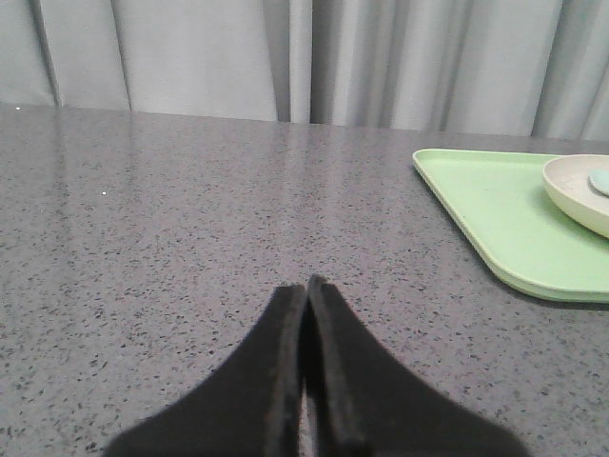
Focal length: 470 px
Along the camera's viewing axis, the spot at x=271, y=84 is 61.7 cm out.
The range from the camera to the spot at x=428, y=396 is 7.0 cm.
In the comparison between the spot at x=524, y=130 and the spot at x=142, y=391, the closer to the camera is the spot at x=142, y=391.
